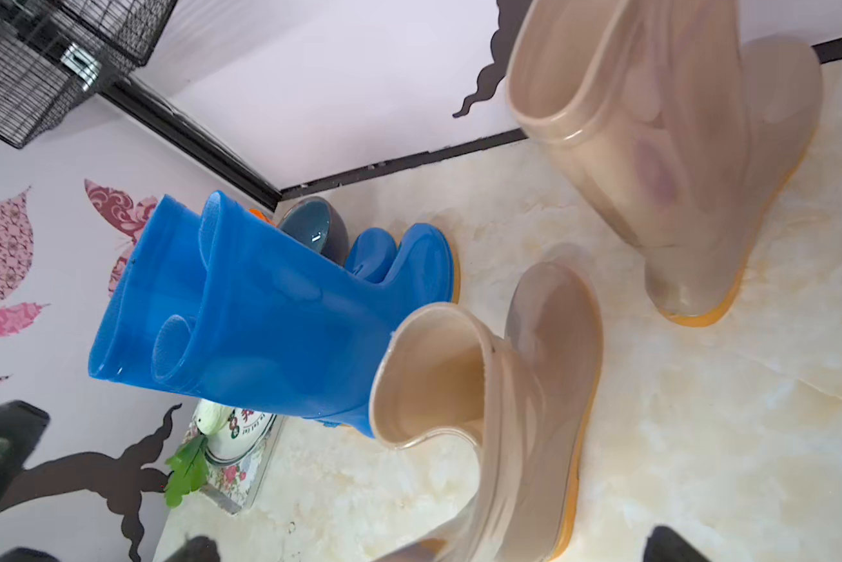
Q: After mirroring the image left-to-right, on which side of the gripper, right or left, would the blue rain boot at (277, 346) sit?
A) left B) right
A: B)
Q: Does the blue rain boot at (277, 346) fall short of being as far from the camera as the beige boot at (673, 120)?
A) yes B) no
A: B)
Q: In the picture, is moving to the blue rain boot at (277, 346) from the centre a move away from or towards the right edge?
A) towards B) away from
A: B)
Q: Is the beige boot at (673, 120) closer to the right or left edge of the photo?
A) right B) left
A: A)
